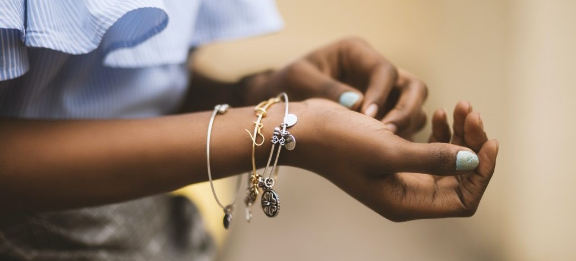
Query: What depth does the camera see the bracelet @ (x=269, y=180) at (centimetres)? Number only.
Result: 37.8
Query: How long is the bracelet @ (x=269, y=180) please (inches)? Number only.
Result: 3.5
